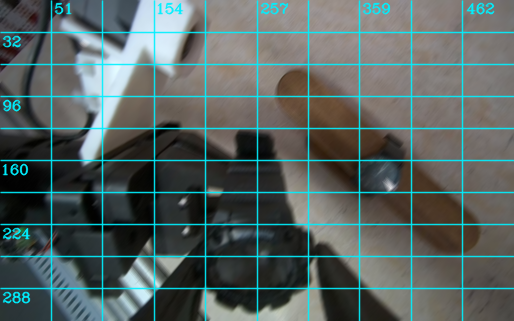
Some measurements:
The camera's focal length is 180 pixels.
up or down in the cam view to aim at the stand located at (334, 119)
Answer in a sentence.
Move up in the image.
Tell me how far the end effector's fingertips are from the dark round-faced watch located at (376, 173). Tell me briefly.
approx 0.158 m
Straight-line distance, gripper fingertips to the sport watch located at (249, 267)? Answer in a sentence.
The sport watch located at (249, 267) is 0.020 m away.
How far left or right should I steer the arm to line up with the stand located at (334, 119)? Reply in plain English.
0.083 m to the right to line up with the stand located at (334, 119).
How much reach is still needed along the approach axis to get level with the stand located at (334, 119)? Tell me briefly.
Approximately 0.138 m.
